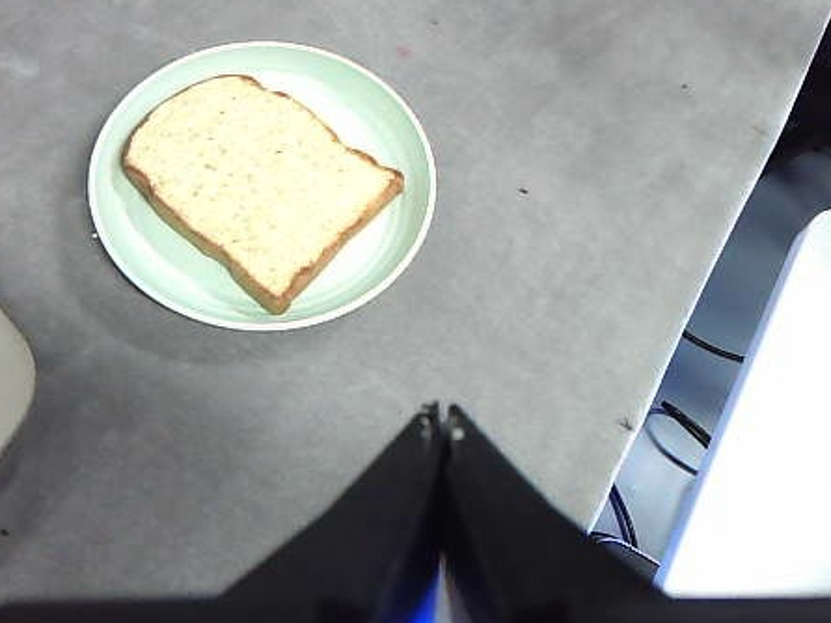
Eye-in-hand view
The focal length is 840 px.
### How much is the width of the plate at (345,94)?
7.9 inches.

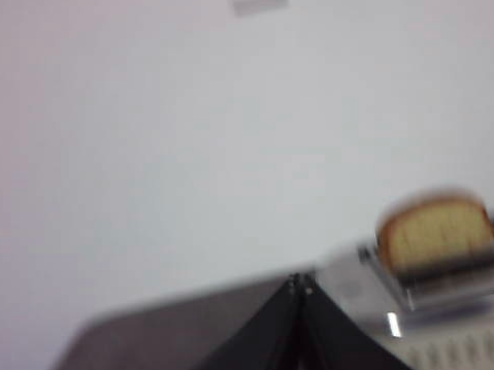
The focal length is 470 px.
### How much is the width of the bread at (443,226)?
2.3 inches.

